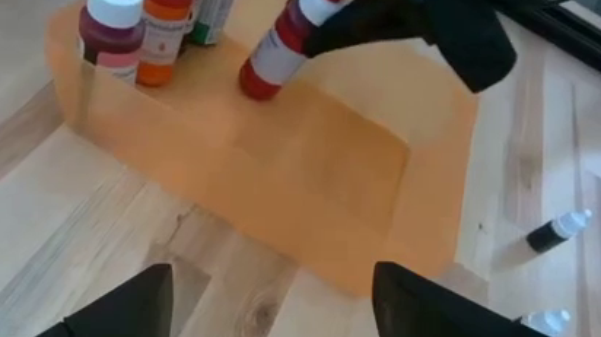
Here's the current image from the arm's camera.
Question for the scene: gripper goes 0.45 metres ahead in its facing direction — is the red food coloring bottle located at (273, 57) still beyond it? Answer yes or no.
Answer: No.
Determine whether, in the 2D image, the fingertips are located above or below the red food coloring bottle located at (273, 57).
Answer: Below.
